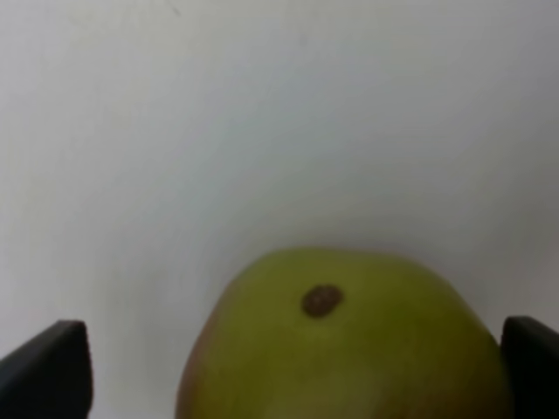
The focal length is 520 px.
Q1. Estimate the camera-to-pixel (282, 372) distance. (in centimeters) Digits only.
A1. 9.3

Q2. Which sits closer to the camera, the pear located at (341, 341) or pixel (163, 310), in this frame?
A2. pear located at (341, 341)

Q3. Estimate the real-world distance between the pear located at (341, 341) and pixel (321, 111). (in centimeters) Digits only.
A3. 6.1

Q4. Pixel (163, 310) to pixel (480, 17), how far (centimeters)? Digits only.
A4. 11.1

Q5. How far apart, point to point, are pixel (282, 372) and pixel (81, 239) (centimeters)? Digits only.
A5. 7.0

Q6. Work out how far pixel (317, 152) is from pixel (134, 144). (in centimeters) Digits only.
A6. 4.6

